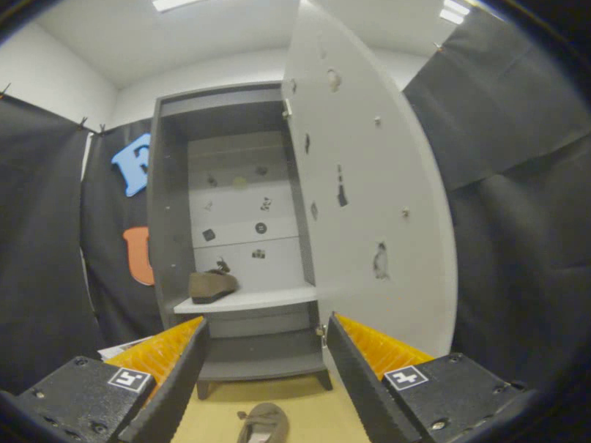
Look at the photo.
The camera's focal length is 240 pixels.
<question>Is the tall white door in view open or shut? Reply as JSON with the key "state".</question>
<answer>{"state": "open"}</answer>
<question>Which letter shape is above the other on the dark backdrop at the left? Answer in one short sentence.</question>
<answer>The blue letter is above the orange one.</answer>
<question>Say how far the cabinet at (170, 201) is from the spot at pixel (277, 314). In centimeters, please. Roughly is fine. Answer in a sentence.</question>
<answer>The real-world distance between the cabinet at (170, 201) and the spot at pixel (277, 314) is approximately 50 centimetres.</answer>
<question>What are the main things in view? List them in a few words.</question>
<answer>Cabinet, brown shoe-like objects, blue and orange letters, dark curtains, gripper fingers</answer>
